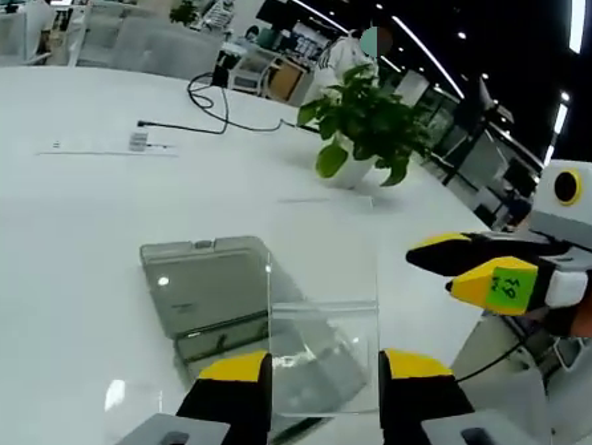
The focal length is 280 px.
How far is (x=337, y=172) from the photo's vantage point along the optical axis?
2.294 ft

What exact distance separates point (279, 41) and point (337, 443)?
4.087 meters

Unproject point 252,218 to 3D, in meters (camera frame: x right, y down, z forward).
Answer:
(-0.072, -0.007, 0.466)

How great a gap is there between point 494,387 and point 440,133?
5.599 m

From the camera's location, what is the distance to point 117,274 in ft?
0.874

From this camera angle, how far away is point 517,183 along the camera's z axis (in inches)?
150.97

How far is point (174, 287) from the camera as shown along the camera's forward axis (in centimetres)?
26.5

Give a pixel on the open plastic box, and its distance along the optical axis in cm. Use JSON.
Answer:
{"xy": [205, 292], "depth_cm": 27.9}

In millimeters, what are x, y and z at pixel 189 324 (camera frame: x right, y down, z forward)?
(-101, 94, 235)

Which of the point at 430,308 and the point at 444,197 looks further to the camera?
the point at 444,197

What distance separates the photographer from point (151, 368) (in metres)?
0.210

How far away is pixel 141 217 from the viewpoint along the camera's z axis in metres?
0.348

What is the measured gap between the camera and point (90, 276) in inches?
9.60

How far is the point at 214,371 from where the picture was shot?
0.085 m

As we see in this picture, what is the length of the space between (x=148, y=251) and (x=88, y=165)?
0.240 meters

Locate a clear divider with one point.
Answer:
[324,344]

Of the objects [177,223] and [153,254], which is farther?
[177,223]

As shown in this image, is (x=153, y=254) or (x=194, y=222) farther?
(x=194, y=222)

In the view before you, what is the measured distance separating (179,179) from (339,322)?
0.408m
